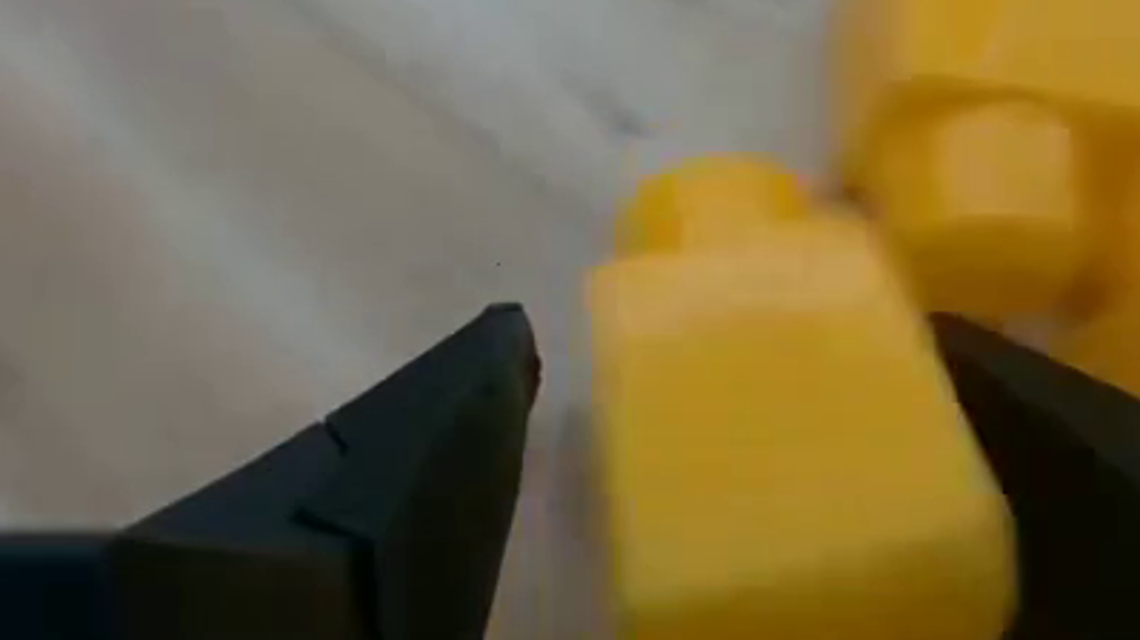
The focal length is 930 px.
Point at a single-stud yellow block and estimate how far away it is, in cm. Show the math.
Location: (804, 504)
Opposite edges: (602, 453), (960, 413)
Size in the image = sqrt((960 - 602)^2 + (453 - 413)^2) = 360 px
Real size: about 3.1 cm
Depth = focal length * real size / size in the image = 930 * 3.1 / 360 = 8.0 cm
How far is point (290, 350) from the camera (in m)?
0.125
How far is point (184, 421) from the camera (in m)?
0.119
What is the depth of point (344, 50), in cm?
14.7
